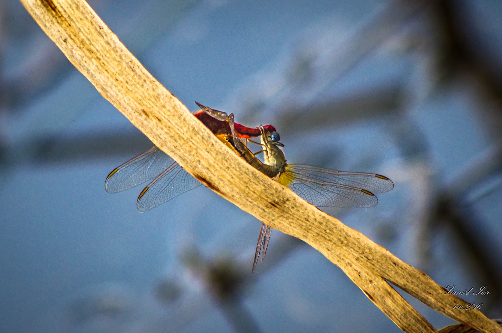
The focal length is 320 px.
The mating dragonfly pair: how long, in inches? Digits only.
2.9
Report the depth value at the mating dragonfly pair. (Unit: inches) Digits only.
3.2
